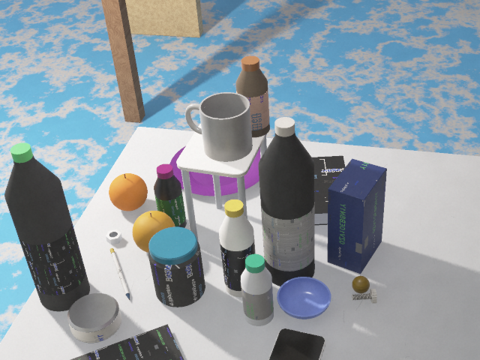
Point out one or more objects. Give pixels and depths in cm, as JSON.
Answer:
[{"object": "jar", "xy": [176, 267], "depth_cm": 116.3}]

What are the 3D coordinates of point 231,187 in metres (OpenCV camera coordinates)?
(-0.017, 0.014, 1.458)

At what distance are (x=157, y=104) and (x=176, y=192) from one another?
5.850 ft

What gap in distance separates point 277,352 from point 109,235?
0.422m

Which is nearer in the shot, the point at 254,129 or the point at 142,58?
the point at 254,129

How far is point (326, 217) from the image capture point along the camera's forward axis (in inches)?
53.37

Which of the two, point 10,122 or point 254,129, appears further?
point 10,122

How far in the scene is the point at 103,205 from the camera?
145.7 cm

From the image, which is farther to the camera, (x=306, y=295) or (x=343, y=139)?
(x=343, y=139)

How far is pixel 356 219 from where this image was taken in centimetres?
118.7

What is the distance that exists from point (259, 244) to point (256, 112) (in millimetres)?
261

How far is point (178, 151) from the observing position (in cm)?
158.9

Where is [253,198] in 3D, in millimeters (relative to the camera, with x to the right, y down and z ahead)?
(26, 37, 1442)

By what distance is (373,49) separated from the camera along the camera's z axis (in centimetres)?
331.8

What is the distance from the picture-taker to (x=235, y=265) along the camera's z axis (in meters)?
1.188

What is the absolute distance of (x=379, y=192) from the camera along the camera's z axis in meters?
1.215

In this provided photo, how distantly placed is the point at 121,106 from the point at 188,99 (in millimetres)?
285

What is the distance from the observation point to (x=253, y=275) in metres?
1.123
